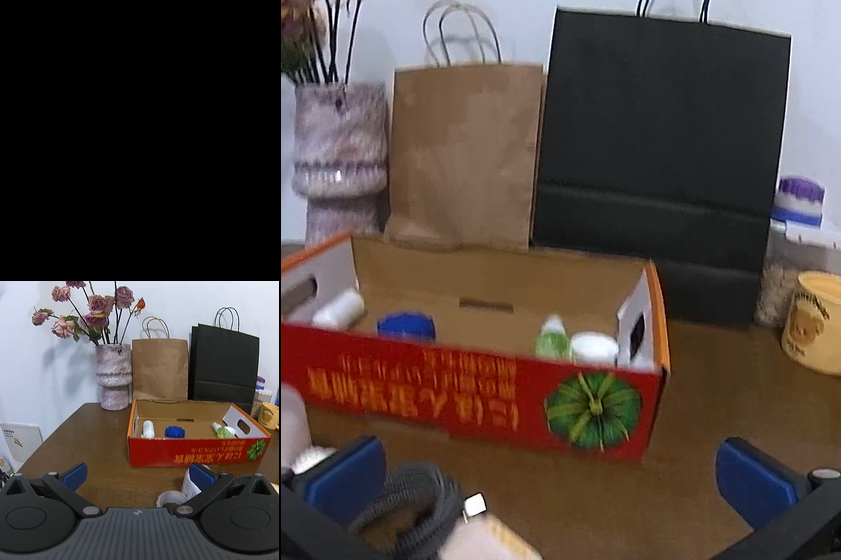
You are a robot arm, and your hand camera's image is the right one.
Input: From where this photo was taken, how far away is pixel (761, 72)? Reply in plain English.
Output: It's 46.2 cm away.
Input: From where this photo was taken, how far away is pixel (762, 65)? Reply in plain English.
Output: It's 46.0 cm away.
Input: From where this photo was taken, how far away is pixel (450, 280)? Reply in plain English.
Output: It's 53.3 cm away.
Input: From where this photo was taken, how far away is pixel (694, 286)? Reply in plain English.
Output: It's 53.9 cm away.
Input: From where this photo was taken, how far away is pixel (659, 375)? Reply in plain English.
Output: It's 28.9 cm away.
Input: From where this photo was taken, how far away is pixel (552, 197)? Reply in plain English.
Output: It's 54.7 cm away.
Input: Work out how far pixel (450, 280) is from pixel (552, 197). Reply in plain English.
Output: Around 14.1 cm, point to point.
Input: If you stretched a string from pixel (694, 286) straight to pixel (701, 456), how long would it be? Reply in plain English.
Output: Estimated: 24.7 cm.
